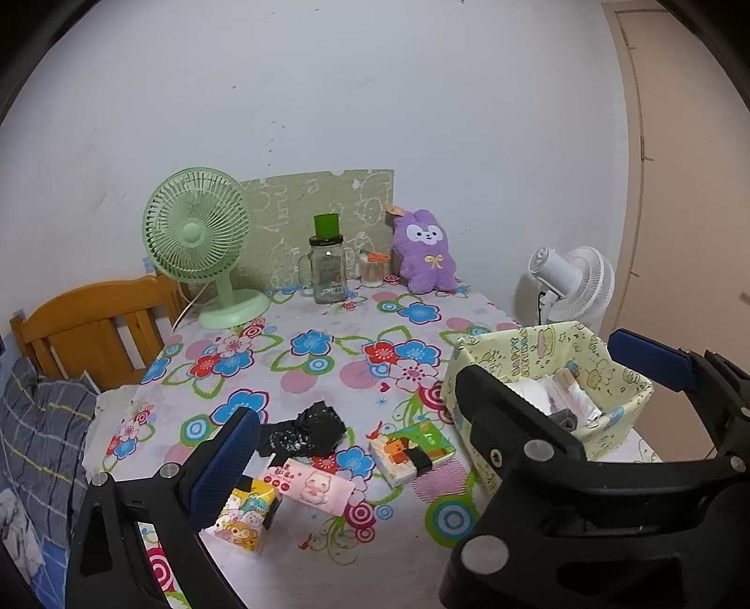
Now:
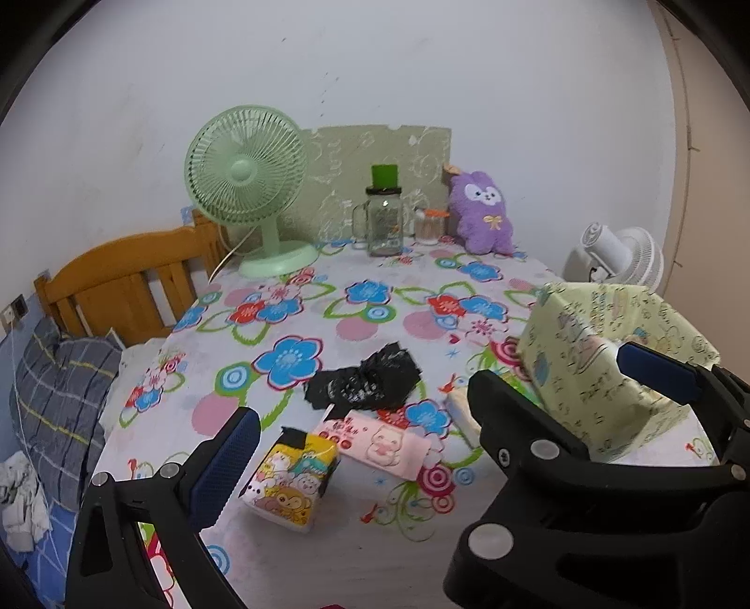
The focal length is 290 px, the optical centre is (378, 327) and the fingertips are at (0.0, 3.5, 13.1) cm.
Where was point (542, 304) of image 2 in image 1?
[455, 357]
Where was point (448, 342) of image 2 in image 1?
[379, 390]
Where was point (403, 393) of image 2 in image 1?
[330, 443]
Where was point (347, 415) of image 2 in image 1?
[285, 463]
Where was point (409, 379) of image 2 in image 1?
[335, 431]
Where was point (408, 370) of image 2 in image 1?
[333, 424]
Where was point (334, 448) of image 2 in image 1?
[274, 490]
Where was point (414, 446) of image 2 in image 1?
[340, 488]
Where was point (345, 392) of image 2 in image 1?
[283, 443]
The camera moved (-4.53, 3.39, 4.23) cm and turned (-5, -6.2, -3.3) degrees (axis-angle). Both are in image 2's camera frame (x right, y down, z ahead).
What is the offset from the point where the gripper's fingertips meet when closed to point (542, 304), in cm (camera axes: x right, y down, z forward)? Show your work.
Same point in image 1: (455, 357)
Lens distortion: too large to triangulate
Estimated depth ≈ 24.2 cm
Right of the camera ≈ 15.5 cm
Down from the camera ≈ -2.2 cm
From the fingertips = (right, down, depth) - fingertips = (15.5, -2.2, 24.2) - (0.0, 3.5, 13.1) = (15.5, -5.7, 11.1) cm
Between the fingers? no
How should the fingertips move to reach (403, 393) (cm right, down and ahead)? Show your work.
Same point in image 1: (330, 443)
Lens distortion: too large to triangulate
Estimated depth ≈ 24.7 cm
Right of the camera = (x - centre x) · depth / focal length = (403 - 378) · 24.7 / 290 = 2.1 cm
Down from the camera = (y - centre y) · depth / focal length = (393 - 327) · 24.7 / 290 = 5.6 cm
From the fingertips = (right, down, depth) - fingertips = (2.1, 5.6, 24.7) - (0.0, 3.5, 13.1) = (2.1, 2.1, 11.6) cm
Between the fingers? no
